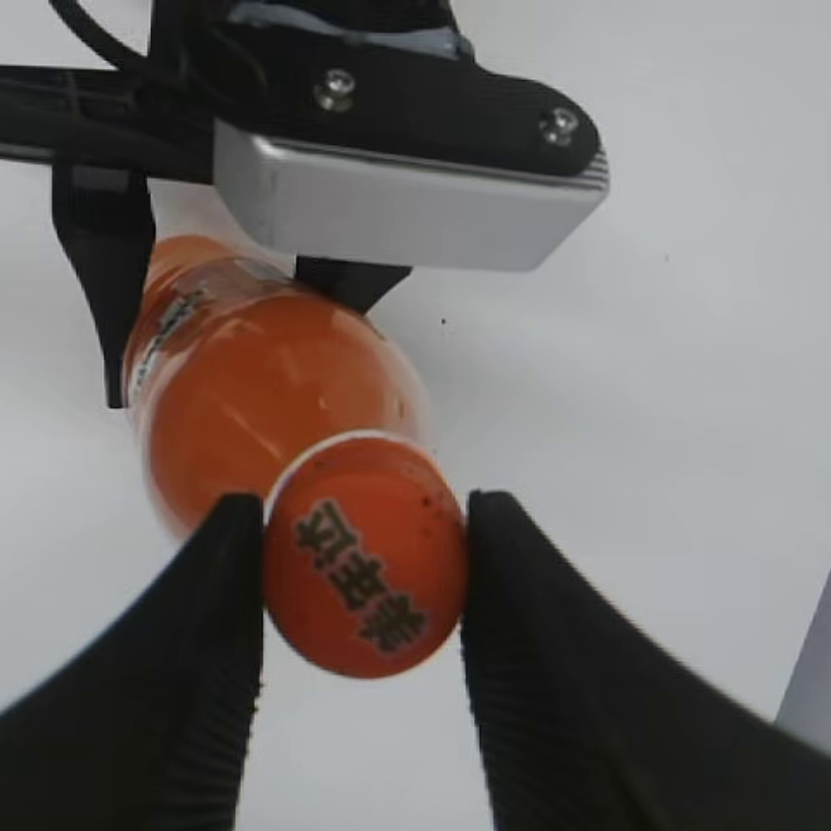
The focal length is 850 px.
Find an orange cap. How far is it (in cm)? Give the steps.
Location: (366, 561)
Opposite edges: (365, 437), (365, 677)
Apparent size = 677 − 437 = 240 px
Physical size ≈ 3.2 cm
Depth = focal length × physical size ÷ apparent size = 850 × 3.2 ÷ 240 = 11.3 cm
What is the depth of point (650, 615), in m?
0.45
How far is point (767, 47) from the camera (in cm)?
40.0
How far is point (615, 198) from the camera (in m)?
0.39
